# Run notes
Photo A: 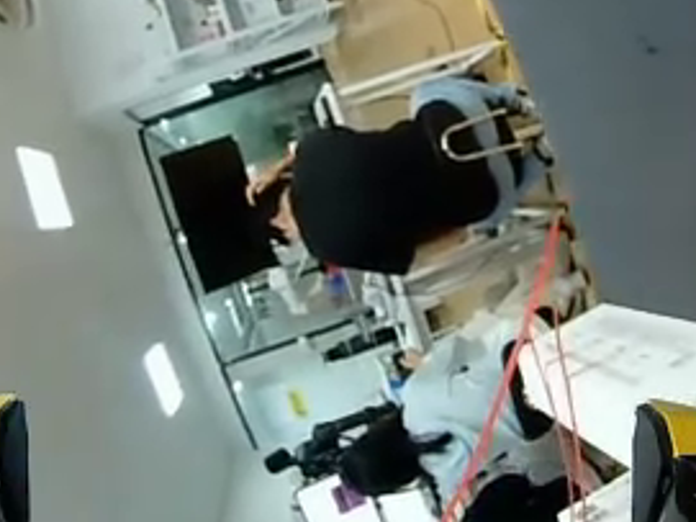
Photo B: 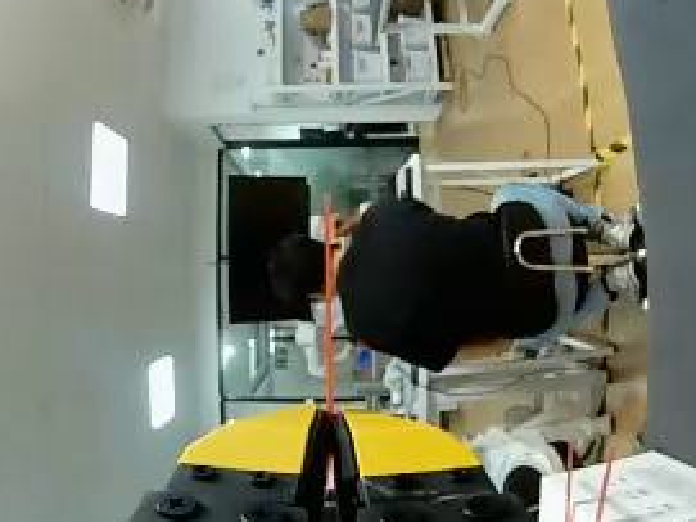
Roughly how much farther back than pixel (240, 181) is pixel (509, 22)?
0.58 metres.
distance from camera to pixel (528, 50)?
2.54 metres.
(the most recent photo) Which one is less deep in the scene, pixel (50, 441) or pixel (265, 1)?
Pixel (50, 441).
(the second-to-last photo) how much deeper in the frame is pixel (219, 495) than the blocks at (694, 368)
4.79 metres.
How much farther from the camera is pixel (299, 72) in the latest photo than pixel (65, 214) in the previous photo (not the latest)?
0.79 metres.
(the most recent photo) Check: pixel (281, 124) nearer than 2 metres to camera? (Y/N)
N.
